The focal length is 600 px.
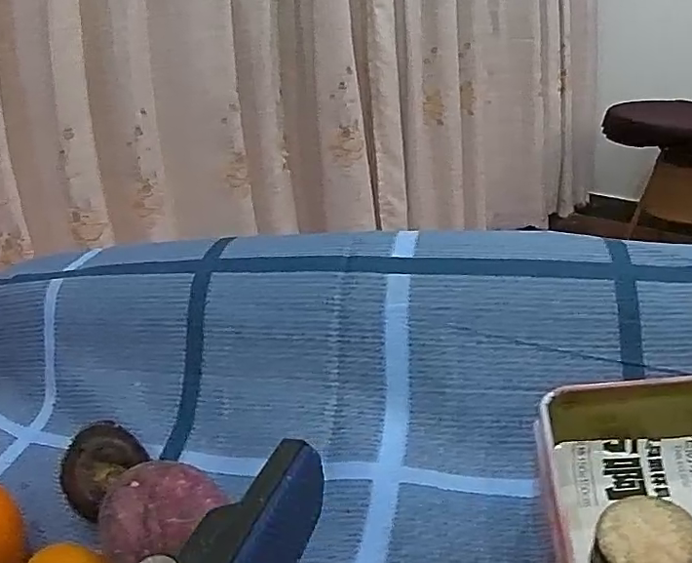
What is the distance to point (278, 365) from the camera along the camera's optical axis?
28.2cm

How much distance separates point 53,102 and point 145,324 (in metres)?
0.769

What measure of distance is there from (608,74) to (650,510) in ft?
8.210

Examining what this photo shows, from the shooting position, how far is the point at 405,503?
0.709 ft

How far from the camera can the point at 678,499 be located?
0.189 meters

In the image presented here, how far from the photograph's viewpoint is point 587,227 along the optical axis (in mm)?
2190

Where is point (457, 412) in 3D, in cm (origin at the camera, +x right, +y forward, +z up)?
(4.7, 25.0, -5.6)

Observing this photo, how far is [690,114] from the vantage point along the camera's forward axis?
1.756 m

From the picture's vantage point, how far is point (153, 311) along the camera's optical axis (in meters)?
0.307

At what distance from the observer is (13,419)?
1.010 ft

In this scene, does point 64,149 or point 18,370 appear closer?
point 18,370

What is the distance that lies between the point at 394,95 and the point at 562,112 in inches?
39.37

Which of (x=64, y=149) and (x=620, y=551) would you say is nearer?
(x=620, y=551)

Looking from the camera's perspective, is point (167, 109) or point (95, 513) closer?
point (95, 513)

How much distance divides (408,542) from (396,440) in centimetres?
5.4

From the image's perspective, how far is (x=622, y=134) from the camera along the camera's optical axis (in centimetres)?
174.0

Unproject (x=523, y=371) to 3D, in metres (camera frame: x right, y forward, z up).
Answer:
(0.076, 0.248, -0.039)

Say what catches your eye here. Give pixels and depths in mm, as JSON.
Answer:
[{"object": "blue checked cloth", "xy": [403, 339], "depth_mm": 267}]
